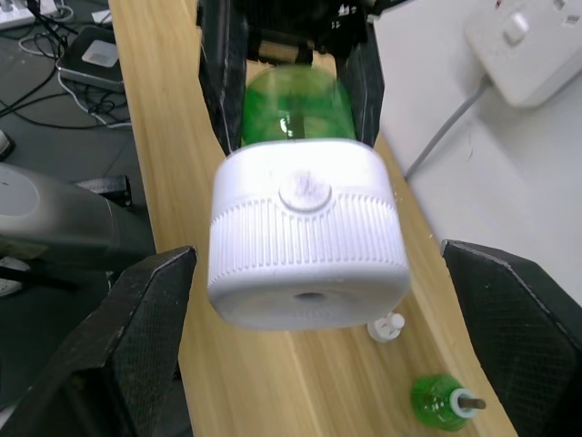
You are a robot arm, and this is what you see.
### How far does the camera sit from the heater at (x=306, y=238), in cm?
8.4 cm

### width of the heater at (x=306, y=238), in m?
0.051 m

